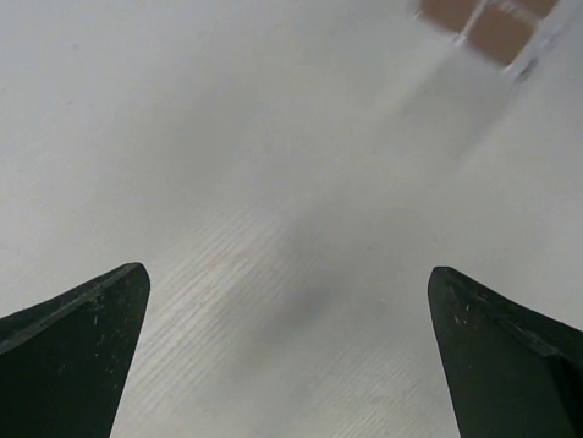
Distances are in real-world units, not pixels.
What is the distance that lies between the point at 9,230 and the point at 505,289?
0.316 meters

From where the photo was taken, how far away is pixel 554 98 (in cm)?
31.9

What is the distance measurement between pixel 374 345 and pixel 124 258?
16.5 centimetres

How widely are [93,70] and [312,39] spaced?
14.6cm

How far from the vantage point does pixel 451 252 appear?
0.304m

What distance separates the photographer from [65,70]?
0.315 m

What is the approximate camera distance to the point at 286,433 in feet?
0.944

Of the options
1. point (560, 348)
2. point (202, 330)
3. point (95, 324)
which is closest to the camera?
point (560, 348)

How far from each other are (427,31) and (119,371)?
293mm

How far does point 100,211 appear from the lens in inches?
11.94

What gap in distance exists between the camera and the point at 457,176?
0.311 metres

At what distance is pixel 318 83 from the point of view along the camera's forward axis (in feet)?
1.041

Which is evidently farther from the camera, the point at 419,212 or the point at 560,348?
the point at 419,212

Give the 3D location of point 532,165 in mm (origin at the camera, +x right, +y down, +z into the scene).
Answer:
(161, -36, 313)

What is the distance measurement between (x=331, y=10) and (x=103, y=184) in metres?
0.191

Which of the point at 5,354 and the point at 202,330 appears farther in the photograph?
the point at 202,330

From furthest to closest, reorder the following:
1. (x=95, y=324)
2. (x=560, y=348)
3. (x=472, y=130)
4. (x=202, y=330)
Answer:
(x=472, y=130), (x=202, y=330), (x=95, y=324), (x=560, y=348)

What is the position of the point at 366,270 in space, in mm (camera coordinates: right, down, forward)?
(47, 33, 302)

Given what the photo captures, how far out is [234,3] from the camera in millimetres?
324

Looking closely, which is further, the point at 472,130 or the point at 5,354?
the point at 472,130

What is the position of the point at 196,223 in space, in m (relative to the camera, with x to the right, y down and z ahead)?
(-0.060, 0.003, 0.304)

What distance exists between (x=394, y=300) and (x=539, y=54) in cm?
19.7

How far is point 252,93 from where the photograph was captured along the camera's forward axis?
31.6 centimetres
